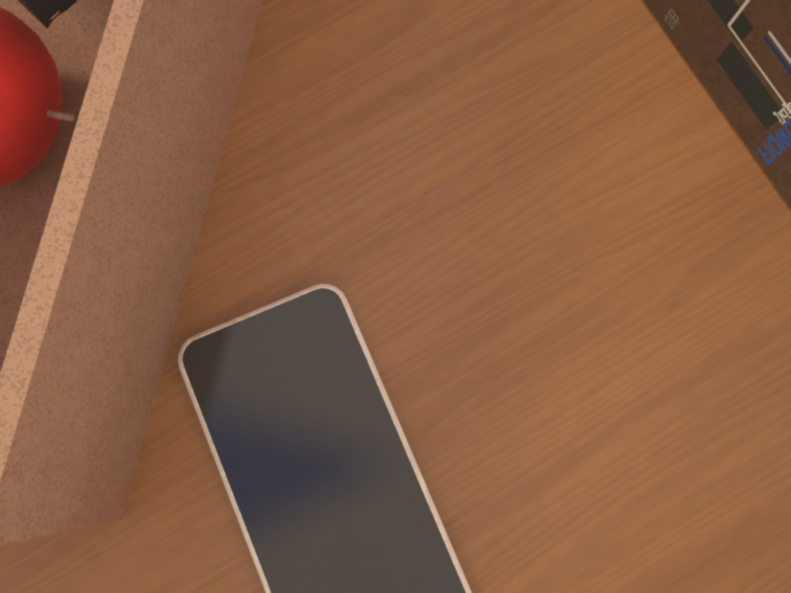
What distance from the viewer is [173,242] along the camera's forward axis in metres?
0.330

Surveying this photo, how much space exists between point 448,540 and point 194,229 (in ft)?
0.516

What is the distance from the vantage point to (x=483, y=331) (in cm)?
35.6

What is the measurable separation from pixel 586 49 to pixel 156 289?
0.206 metres

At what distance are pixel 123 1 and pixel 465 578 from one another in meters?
0.231

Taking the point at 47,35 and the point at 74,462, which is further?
the point at 47,35

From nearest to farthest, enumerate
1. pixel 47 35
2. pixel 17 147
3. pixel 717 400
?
pixel 17 147 → pixel 717 400 → pixel 47 35

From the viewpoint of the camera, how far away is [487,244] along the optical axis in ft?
1.190

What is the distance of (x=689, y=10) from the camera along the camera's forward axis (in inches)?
31.36

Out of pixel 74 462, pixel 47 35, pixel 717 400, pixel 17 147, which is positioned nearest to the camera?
pixel 74 462

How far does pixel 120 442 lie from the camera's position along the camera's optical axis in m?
0.319

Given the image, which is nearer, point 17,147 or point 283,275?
point 17,147

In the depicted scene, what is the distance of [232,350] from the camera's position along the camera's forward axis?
346 mm

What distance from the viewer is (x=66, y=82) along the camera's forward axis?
37.2cm

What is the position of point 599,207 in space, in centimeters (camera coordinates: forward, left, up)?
(36.6, -8.4, 3.7)

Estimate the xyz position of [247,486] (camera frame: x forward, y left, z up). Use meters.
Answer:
(0.336, 0.056, -0.072)

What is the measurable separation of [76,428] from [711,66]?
712 mm

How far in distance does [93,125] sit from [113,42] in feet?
0.083

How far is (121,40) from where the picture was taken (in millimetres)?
250

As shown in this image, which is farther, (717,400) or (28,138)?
(717,400)

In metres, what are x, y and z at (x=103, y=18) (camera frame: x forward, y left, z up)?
(0.377, 0.125, 0.119)

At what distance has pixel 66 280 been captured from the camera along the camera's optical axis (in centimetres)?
24.1

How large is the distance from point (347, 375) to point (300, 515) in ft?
0.183
